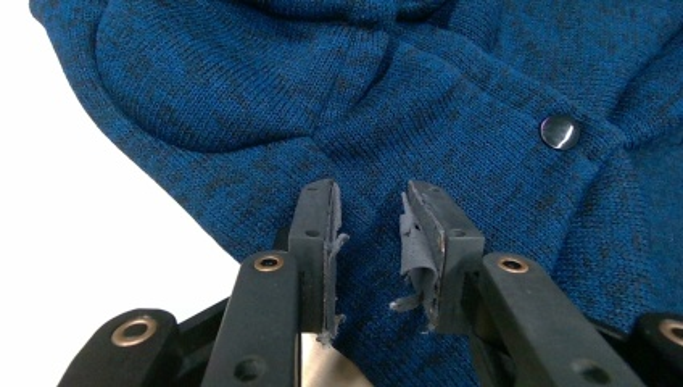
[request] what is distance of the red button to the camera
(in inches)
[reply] No red button visible
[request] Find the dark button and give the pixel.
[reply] (558, 131)
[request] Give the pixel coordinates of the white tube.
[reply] No white tube visible
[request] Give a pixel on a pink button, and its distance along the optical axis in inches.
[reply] No pink button visible
